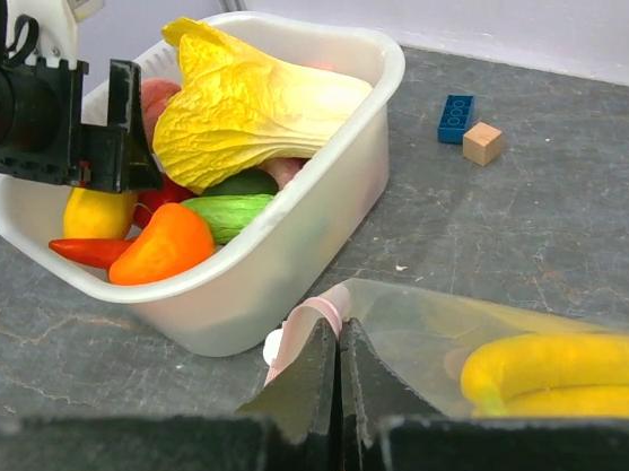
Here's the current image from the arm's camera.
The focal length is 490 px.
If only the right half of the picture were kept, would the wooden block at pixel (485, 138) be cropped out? No.
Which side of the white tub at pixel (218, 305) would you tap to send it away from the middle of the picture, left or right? Right.
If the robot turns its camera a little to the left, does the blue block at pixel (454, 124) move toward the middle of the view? No.
